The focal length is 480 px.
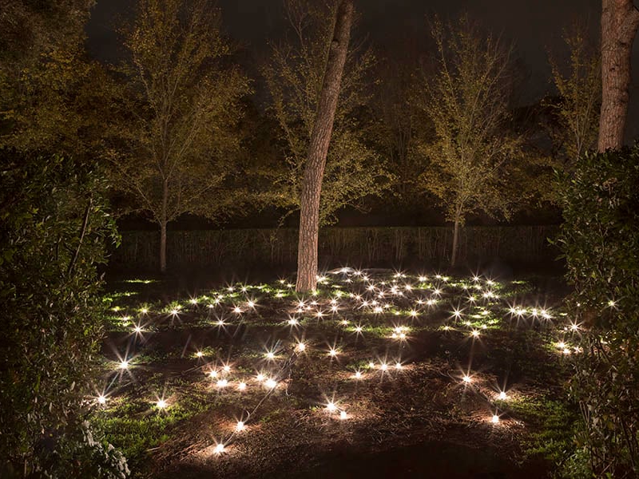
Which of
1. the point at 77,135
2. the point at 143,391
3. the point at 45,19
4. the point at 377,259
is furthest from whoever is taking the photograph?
the point at 377,259

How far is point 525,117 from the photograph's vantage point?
22738 mm

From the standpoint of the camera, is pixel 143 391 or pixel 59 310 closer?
pixel 59 310

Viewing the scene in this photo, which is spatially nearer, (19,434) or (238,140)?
(19,434)

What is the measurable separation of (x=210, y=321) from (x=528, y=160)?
1432 centimetres

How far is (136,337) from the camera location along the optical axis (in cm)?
743

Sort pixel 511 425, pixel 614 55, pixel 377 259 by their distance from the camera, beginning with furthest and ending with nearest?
pixel 377 259, pixel 614 55, pixel 511 425

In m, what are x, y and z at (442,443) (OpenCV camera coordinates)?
(1.07, 1.77, 4.11)

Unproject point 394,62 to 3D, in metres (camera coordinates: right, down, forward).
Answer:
(3.86, -9.04, 24.24)

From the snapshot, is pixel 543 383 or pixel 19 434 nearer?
pixel 19 434

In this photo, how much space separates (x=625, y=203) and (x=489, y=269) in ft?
44.9

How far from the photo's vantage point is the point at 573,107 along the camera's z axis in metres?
18.1

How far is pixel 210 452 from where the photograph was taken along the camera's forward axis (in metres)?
4.01

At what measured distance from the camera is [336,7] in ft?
33.8

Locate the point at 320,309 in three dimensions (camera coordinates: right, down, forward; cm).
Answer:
(3, 134, 916)

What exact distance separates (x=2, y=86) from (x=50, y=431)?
12144 millimetres

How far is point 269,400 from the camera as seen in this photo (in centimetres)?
504

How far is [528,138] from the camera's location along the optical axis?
857 inches

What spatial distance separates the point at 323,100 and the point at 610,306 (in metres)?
7.90

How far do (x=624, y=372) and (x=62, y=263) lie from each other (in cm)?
334

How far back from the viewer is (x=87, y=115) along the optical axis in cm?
1486

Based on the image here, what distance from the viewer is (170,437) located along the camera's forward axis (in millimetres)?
4274

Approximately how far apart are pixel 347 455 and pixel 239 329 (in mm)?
4221
